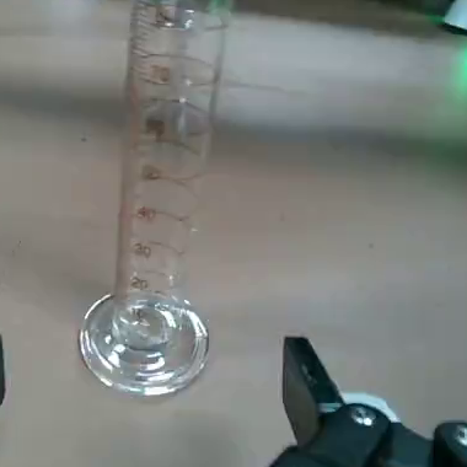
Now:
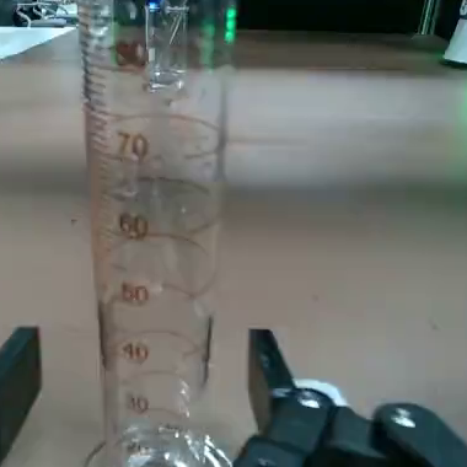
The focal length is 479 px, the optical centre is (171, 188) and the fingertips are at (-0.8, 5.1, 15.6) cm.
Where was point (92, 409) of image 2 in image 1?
[102, 277]
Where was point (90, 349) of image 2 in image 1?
[98, 237]
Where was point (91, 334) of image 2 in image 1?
[107, 227]
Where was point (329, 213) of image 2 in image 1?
[310, 153]
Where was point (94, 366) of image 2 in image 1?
[108, 249]
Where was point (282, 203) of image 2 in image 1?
[268, 139]
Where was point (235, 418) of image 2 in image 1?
[204, 304]
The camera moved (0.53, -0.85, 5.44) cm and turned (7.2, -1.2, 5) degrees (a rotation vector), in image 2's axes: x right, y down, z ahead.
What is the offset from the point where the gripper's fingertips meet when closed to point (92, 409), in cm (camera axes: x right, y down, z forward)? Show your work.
In image 1: (102, 277)
Lens distortion: small
Corrected for the turn = (102, 277) rotated by (-7.2, 1.2, -5) degrees = (121, 346)
Parallax in y = 346 - 409 = -63 px
Pixels from centre = 346 - 188 = 158 px
Depth = (focal length · move down - pixels from centre · move ahead) / parallax = (479 · (-0.85) - 158 · 5.44) / (-63) = (-407.15 - 859.52) / (-63) = -1266.67 / (-63) = 20.1 cm
Right of the camera = (x - centre x) · depth / focal length = (92 - 171) · 20.1 / 479 = -3.3 cm
Down from the camera = (y - centre y) · depth / focal length = (409 - 188) · 20.1 / 479 = 9.3 cm
From the fingertips = (right, down, depth) - fingertips = (-3.3, 9.3, 20.1) - (-0.8, 5.1, 15.6) = (-2.5, 4.2, 4.5) cm
Would the fingertips close on that exact spot? no
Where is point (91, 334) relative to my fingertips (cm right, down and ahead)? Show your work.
In image 1: (107, 227)
Lens distortion: small
Corrected for the turn = (107, 227) rotated by (-7.2, 1.2, -5) degrees = (122, 293)
Parallax in y = 293 - 334 = -41 px
Pixels from centre = 293 - 188 = 105 px
Depth = (focal length · move down - pixels from centre · move ahead) / parallax = (479 · (-0.85) - 105 · 5.44) / (-41) = (-407.15 - 571.2) / (-41) = -978.35 / (-41) = 23.9 cm
Right of the camera = (x - centre x) · depth / focal length = (91 - 171) · 23.9 / 479 = -4.0 cm
Down from the camera = (y - centre y) · depth / focal length = (334 - 188) · 23.9 / 479 = 7.3 cm
From the fingertips = (right, down, depth) - fingertips = (-4.0, 7.3, 23.9) - (-0.8, 5.1, 15.6) = (-3.2, 2.2, 8.3) cm
Would the fingertips close on that exact spot? no
